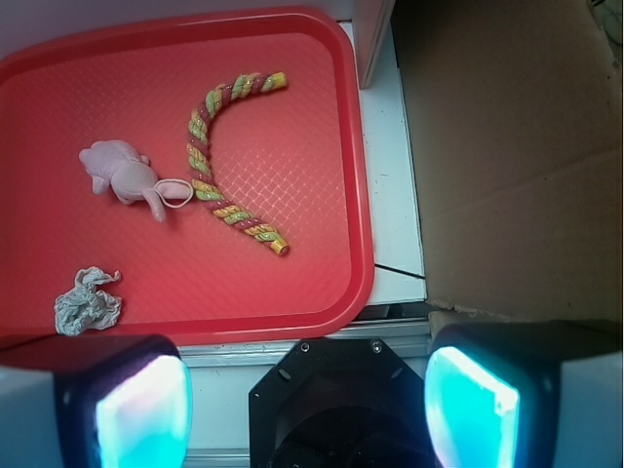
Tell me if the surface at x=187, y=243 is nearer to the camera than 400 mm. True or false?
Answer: true
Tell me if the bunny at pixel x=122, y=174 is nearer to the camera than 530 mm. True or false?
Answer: true
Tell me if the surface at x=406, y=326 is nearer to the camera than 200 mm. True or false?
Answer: false
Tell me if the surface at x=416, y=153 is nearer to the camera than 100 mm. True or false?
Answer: false
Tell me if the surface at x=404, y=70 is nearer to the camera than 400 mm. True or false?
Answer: true
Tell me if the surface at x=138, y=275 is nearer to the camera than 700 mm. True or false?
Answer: true
